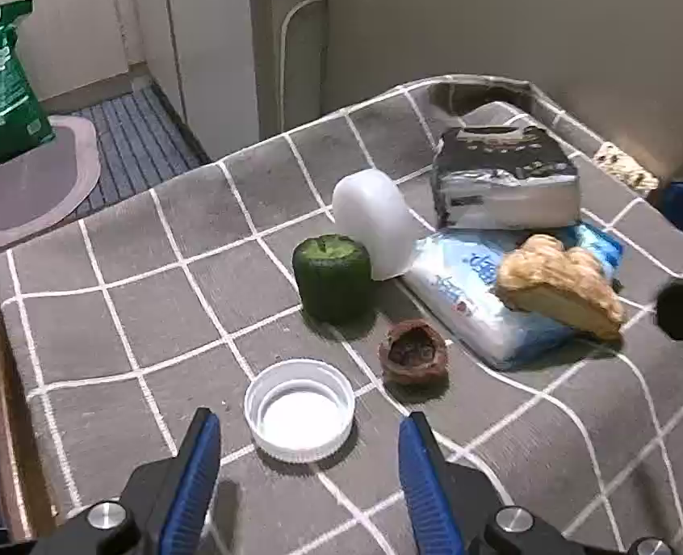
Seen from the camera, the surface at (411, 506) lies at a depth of 10.1 cm.
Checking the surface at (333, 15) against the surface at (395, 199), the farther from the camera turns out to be the surface at (333, 15).
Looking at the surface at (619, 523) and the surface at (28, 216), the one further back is the surface at (28, 216).
